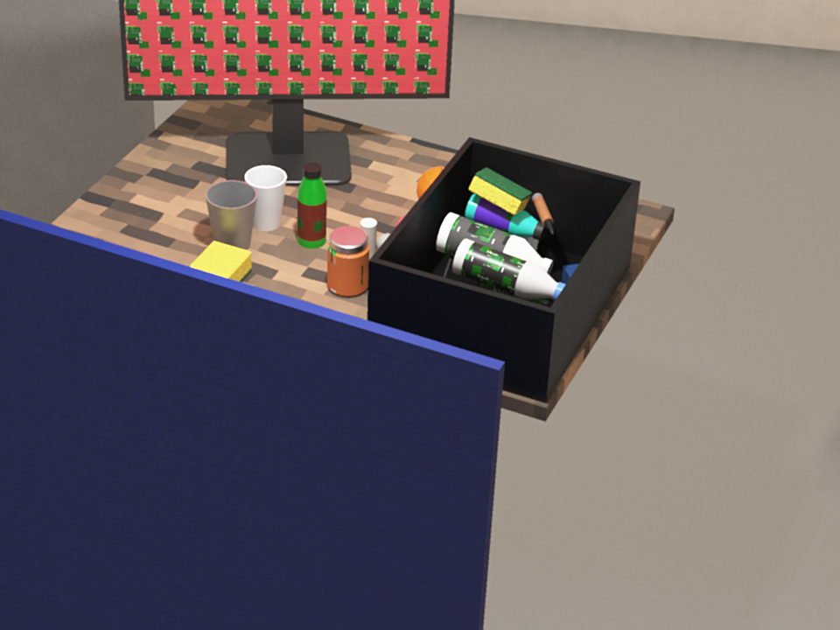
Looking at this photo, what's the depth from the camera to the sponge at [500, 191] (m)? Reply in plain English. In camera coordinates, the sponge at [500, 191] has a depth of 3.14 m.
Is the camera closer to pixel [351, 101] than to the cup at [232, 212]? No
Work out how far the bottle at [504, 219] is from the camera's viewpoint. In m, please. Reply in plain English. The distance between the lens and the bottle at [504, 219] is 3.17 m.
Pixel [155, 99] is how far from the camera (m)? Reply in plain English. Pixel [155, 99] appears at a camera distance of 3.40 m.
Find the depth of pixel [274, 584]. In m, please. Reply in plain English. The camera is separated from pixel [274, 584] by 3.05 m.
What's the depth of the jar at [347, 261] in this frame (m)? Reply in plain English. Judging by eye, the jar at [347, 261] is 3.12 m from the camera.
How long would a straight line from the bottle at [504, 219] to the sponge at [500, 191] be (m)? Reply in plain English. The real-world distance between the bottle at [504, 219] and the sponge at [500, 191] is approximately 0.05 m.
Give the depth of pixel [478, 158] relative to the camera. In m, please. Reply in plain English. The distance between the lens and pixel [478, 158] is 3.26 m.
